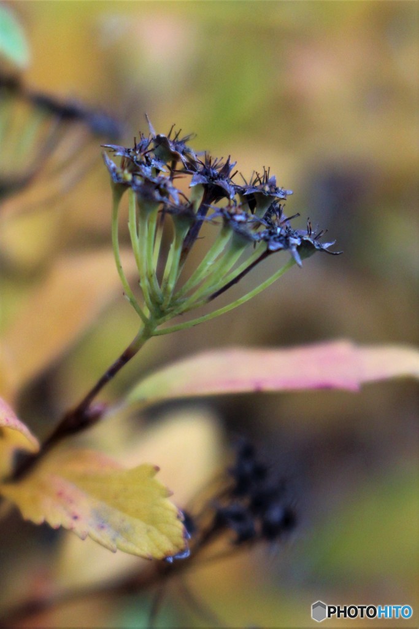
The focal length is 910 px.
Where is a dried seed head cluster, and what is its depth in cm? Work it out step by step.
Pixel: (188, 215)
Opposite edges: (105, 164), (283, 271)
Size in pixels = √((283 − 105)² + (271 − 164)²) = 208 px
Real size ≈ 2.3 cm
Distance from the camera = focal length × real size ÷ size in pixels = 910 × 2.3 ÷ 208 = 10.1 cm
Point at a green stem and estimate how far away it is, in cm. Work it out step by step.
Pixel: (229, 306)
Opposite edges: (154, 335), (294, 263)
Size in pixels = √((294 − 154)² + (335 − 263)²) = 157 px
Real size ≈ 1.8 cm
Distance from the camera = focal length × real size ÷ size in pixels = 910 × 1.8 ÷ 157 = 10.4 cm
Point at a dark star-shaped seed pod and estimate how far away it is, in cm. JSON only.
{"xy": [261, 191], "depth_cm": 10.3}
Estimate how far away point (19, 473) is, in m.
0.121
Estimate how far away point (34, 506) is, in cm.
11.3
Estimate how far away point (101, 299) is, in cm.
14.5
